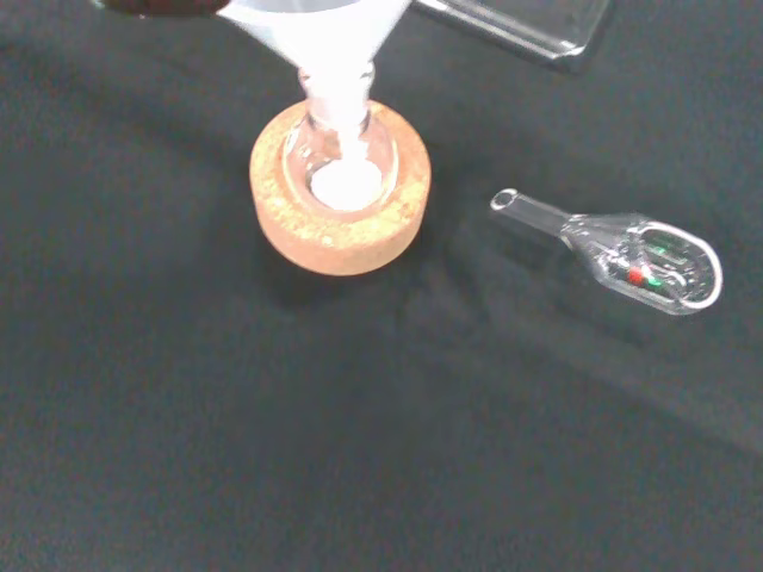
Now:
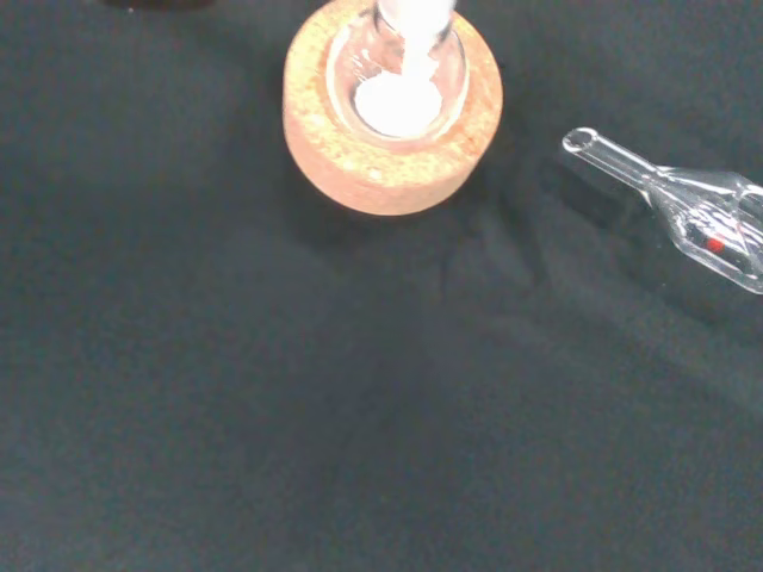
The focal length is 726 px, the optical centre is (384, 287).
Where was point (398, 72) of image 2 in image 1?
[339, 158]
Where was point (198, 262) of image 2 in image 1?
[189, 327]
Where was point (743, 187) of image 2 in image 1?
[645, 224]
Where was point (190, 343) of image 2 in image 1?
[184, 394]
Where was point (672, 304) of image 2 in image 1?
[602, 330]
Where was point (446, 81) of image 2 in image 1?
[380, 162]
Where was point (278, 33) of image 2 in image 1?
[249, 141]
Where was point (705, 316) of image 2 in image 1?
[632, 338]
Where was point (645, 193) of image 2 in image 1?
[565, 238]
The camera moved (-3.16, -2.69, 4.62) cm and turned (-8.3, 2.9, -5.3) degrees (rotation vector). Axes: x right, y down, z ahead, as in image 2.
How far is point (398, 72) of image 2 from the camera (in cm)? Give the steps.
In image 1: (339, 158)
Lens distortion: small
Corrected for the turn = (339, 158) rotated by (8.3, -2.9, 5.3) degrees = (317, 40)
Parallax in x = 317 − 398 = -81 px
Pixels from centre = 317 − 384 = -67 px
Depth = (focal length × move right − pixels from centre × move ahead) ÷ parallax = (726 × (-3.16) − (-67) × 4.62) ÷ (-81) = (-2294.16 − (-309.54)) ÷ (-81) = -1984.62 ÷ (-81) = 24.5 cm
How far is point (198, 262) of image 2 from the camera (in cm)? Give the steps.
In image 1: (189, 327)
Lens distortion: small
Corrected for the turn = (189, 327) rotated by (8.3, -2.9, 5.3) degrees = (150, 201)
Parallax in y = 201 − 262 = -61 px
Pixels from centre = 201 − 287 = -86 px
Depth = (focal length × move down − pixels from centre × move ahead) ÷ parallax = (726 × (-2.69) − (-86) × 4.62) ÷ (-61) = (-1952.94 − (-397.32)) ÷ (-61) = -1555.62 ÷ (-61) = 25.5 cm
